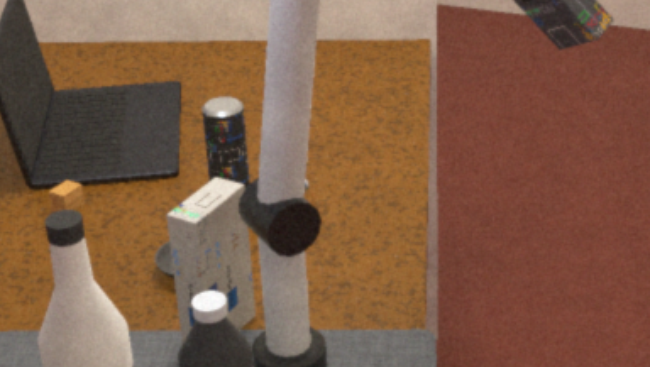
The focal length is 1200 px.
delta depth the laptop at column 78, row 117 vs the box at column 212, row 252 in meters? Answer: Roughly 0.54 m farther from the camera.
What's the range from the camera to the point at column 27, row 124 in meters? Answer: I'd estimate 1.67 m.
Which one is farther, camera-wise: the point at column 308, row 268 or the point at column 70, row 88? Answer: The point at column 70, row 88 is the more distant one.
